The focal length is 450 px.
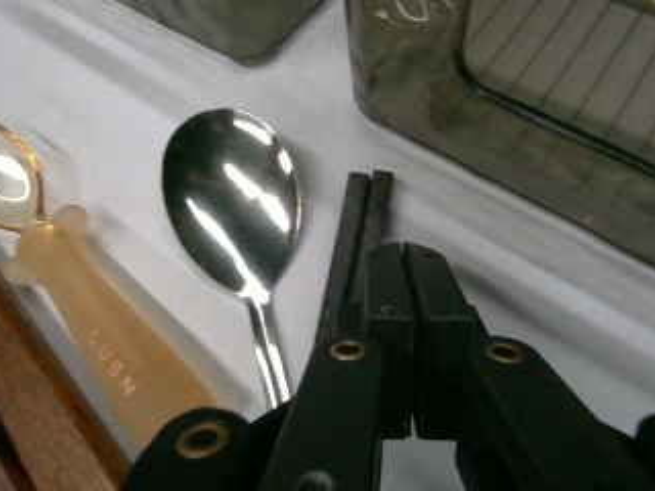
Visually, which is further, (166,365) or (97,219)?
(97,219)

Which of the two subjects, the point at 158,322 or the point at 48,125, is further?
the point at 48,125

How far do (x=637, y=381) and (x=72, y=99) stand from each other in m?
0.192

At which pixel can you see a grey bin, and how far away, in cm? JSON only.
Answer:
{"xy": [617, 131], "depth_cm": 11.8}

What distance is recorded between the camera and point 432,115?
0.115m

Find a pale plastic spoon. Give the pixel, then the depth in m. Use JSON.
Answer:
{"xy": [76, 307], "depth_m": 0.115}

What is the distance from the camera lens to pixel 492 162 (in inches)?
4.51

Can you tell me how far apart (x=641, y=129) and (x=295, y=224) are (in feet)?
0.325

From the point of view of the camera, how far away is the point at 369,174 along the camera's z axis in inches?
5.14

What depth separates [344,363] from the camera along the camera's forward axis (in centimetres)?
6.5

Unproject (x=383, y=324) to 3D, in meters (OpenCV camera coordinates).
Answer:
(0.009, 0.013, 0.071)

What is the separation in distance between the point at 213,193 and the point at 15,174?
0.069 m

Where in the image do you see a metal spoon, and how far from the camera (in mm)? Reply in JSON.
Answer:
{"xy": [230, 215], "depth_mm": 122}

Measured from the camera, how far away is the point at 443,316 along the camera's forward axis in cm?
7.0

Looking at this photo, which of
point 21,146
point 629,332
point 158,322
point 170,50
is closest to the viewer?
point 629,332

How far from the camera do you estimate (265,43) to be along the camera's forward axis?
5.89 inches

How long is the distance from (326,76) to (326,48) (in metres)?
0.013

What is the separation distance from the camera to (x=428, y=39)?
0.096 meters

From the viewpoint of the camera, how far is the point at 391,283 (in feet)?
0.268

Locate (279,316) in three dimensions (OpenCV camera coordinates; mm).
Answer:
(-12, 18, 118)
